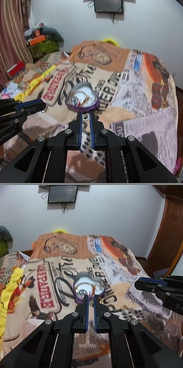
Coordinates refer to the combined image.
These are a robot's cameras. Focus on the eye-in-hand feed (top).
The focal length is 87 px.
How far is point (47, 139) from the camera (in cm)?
6.8
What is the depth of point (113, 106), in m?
0.238
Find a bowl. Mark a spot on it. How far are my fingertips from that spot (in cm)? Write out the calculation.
Where the fingertips would meet: pixel (84, 117), depth ≈ 12.9 cm
Bowl: pixel (82, 99), depth ≈ 25.7 cm
Forward = object depth − fingertip depth = 25.7 − 12.9 = 12.8 cm
Right of the fingertips ≈ -0.5 cm
Down from the fingertips ≈ -1.8 cm
Straight-line distance = √(forward² + right² + down²) = √(12.8² + (-0.5)² + (-1.8)²) = 12.9 cm
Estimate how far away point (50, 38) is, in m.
1.272
